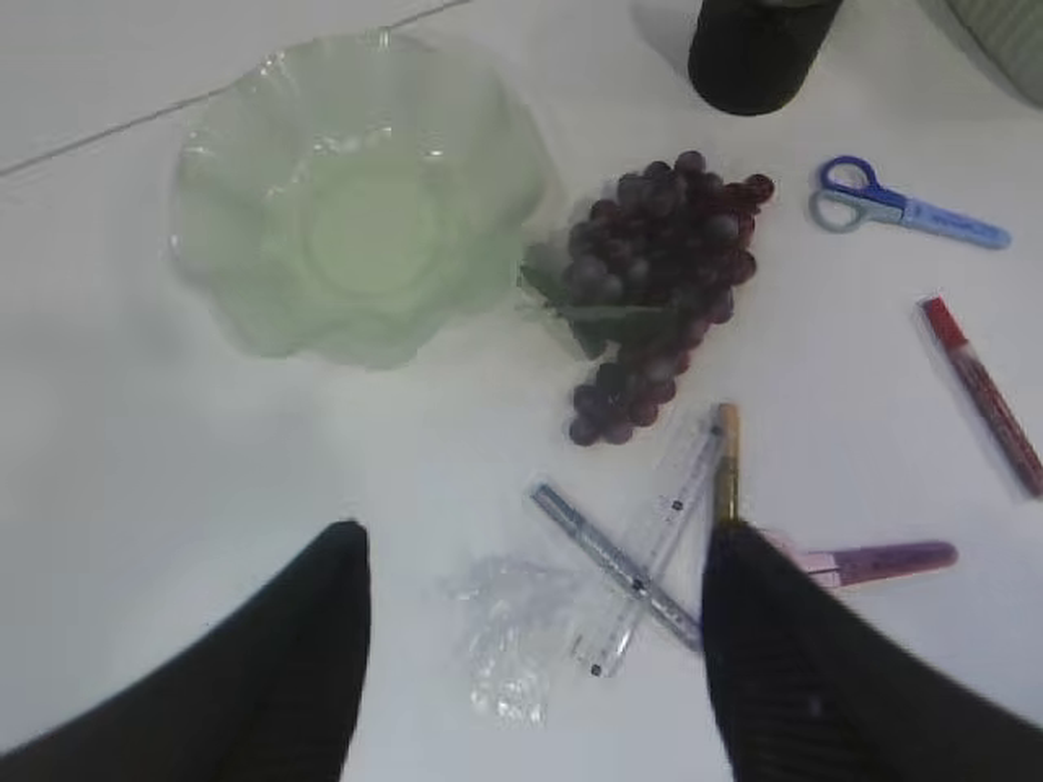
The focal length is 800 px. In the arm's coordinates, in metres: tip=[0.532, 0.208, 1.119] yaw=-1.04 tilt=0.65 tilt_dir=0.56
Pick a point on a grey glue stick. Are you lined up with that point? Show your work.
Grey glue stick: pixel (613, 562)
Spot straight below the gripper: (545, 592)
Gap right in the picture ≈ 0.039 m
Gap up in the picture ≈ 0.017 m
Picture right, in the arm's axes = (cos(yaw), sin(yaw)) = (cos(-1.04), sin(-1.04)) = (0.506, -0.862)
Picture up, in the arm's axes = (-sin(yaw), cos(yaw)) = (0.862, 0.506)
Move = gap right × picture right + gap up × picture up = 0.039 × (0.506, -0.862) + 0.017 × (0.862, 0.506) = (0.034, -0.025) m
Target = tip + move = (0.532, 0.208) + (0.034, -0.025) = (0.566, 0.183) m
Length of the move = √(0.034² + (-0.025)²) = 0.042 m
Lined up (within 0.02 m)? 0.042 ≥ 0.02, so no
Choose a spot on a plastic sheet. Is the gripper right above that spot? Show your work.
Plastic sheet: pixel (520, 634)
Spot straight below the gripper: (545, 592)
Gap right in the picture ≈ -0.015 m
Gap up in the picture ≈ -0.023 m
Picture right, in the arm's axes = (cos(yaw), sin(yaw)) = (cos(-1.04), sin(-1.04)) = (0.506, -0.862)
Picture up, in the arm's axes = (-sin(yaw), cos(yaw)) = (0.862, 0.506)
Move = gap right × picture right + gap up × picture up = -0.015 × (0.506, -0.862) + (-0.023) × (0.862, 0.506) = (-0.027, 0.001) m
Target = tip + move = (0.532, 0.208) + (-0.027, 0.001) = (0.505, 0.209) m
Length of the move = √((-0.027)² + 0.001²) = 0.027 m
Lined up (within 0.02 m)? 0.027 ≥ 0.02, so no
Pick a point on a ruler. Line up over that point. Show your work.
Ruler: pixel (652, 548)
Spot straight below the gripper: (545, 592)
Gap right in the picture ≈ 0.062 m
Gap up in the picture ≈ 0.025 m
Picture right, in the arm's axes = (cos(yaw), sin(yaw)) = (cos(-1.04), sin(-1.04)) = (0.506, -0.862)
Picture up, in the arm's axes = (-sin(yaw), cos(yaw)) = (0.862, 0.506)
Move = gap right × picture right + gap up × picture up = 0.062 × (0.506, -0.862) + 0.025 × (0.862, 0.506) = (0.053, -0.041) m
Target = tip + move = (0.532, 0.208) + (0.053, -0.041) = (0.585, 0.167) m
Length of the move = √(0.053² + (-0.041)²) = 0.067 m
Lined up already (within 0.02 m)? 0.067 ≥ 0.02, so no
